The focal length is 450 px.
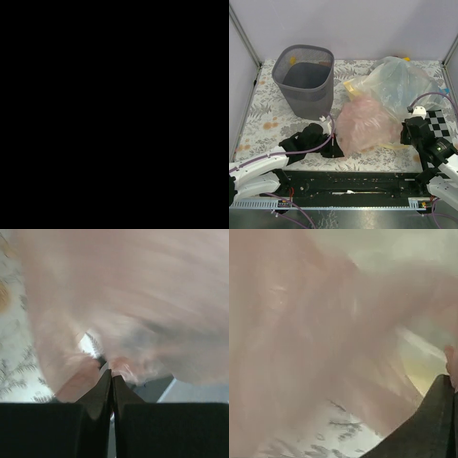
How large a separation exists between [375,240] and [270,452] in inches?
6.17

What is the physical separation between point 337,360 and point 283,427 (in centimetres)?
6.1

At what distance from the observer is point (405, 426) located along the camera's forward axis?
0.099 metres

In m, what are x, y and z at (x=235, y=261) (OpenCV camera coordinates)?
(-0.065, -0.052, 0.301)

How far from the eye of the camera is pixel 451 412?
10.7 centimetres

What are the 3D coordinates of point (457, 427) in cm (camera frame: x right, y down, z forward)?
(2.5, 1.9, 9.6)

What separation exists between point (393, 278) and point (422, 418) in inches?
6.60

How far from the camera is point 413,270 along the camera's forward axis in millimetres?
257

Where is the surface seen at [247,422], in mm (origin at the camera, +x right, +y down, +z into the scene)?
(-59, 51, 314)

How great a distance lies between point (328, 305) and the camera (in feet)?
0.922

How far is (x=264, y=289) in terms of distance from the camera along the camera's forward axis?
11.71 inches

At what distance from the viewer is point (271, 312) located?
298 millimetres

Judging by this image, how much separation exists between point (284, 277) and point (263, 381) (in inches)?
2.69

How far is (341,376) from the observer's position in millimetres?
288

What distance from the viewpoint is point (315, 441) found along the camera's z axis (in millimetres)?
309

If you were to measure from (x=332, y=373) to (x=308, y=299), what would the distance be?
0.048 metres

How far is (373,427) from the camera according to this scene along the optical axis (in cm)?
28.7

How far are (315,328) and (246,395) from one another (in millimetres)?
66
